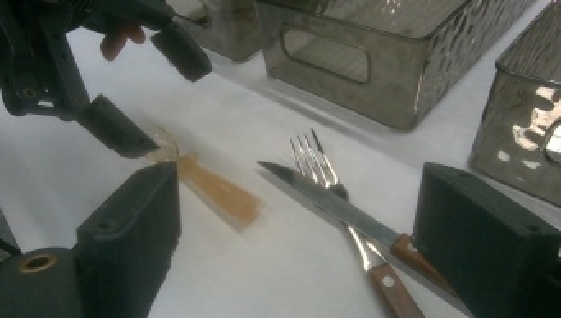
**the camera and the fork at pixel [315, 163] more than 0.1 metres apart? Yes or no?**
yes

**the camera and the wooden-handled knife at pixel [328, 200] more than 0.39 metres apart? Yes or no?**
no

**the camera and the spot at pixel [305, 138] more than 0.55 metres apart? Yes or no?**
no

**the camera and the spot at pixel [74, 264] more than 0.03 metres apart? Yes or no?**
yes

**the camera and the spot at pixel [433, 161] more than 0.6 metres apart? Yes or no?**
no

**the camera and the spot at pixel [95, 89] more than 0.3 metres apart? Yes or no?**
yes

